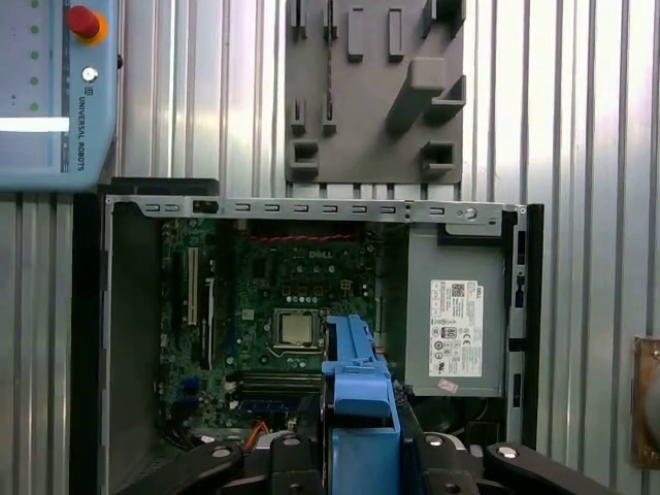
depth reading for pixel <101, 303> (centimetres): 31.1
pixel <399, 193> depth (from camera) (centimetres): 48.0
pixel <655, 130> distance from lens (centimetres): 48.7
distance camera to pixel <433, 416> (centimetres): 47.4
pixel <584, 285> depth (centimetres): 48.4
